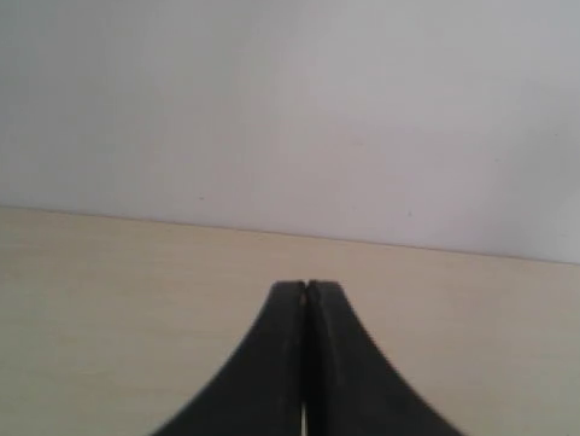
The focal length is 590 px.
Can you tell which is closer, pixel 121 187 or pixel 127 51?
pixel 127 51

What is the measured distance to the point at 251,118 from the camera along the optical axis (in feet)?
2.150

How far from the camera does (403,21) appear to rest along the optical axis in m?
0.607

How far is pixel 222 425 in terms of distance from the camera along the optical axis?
0.234ft

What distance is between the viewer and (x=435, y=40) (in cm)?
61.8

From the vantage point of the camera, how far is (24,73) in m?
0.626

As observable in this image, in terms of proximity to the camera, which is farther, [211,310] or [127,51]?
[127,51]

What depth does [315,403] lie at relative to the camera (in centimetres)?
9.7

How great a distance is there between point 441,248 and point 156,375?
0.403 metres

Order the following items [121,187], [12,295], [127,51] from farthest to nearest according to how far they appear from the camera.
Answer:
[121,187] → [127,51] → [12,295]

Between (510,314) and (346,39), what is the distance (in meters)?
0.331

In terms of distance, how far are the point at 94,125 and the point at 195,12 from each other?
16.9 centimetres

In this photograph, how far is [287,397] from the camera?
7.9cm

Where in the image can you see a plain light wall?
(309,58)

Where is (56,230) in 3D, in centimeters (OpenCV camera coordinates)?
(-25.7, 1.2, 66.7)

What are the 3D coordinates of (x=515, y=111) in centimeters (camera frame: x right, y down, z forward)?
(25.4, -11.9, 65.7)

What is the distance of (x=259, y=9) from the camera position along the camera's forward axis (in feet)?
1.965

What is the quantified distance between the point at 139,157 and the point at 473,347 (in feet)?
1.326
